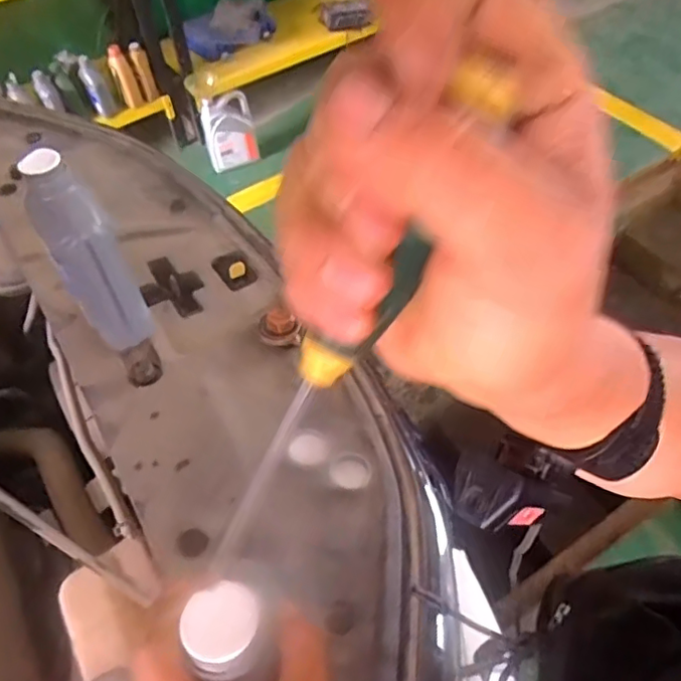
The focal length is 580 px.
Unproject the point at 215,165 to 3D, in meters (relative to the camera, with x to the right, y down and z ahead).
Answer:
(-0.497, -0.697, 2.317)

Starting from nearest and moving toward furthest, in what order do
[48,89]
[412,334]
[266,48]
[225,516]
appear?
1. [412,334]
2. [225,516]
3. [48,89]
4. [266,48]

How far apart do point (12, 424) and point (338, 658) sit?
0.66 m

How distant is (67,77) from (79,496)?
191.0 cm

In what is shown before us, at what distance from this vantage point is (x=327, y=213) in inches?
5.89

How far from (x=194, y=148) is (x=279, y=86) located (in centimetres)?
47.7

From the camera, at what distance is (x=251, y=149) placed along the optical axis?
7.444 ft

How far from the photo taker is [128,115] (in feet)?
7.17

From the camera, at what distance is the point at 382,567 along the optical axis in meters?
0.52

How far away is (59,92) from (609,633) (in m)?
2.31

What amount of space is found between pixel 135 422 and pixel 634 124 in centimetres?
222.3

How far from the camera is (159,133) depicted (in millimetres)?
2347

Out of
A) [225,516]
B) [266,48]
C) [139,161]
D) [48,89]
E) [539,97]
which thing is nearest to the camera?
[539,97]

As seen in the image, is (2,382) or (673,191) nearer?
(2,382)

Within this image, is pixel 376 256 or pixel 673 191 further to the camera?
pixel 673 191

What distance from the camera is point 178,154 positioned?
2.44 meters

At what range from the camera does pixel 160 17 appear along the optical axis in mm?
2074

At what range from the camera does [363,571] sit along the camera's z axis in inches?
20.34

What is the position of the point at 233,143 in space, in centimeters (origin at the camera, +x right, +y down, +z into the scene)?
(-41.0, -75.8, 223.6)

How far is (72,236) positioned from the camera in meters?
0.55

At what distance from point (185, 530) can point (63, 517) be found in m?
0.25

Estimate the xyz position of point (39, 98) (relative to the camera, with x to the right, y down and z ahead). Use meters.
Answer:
(-1.023, -0.824, 1.973)

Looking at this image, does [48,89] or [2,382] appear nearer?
[2,382]
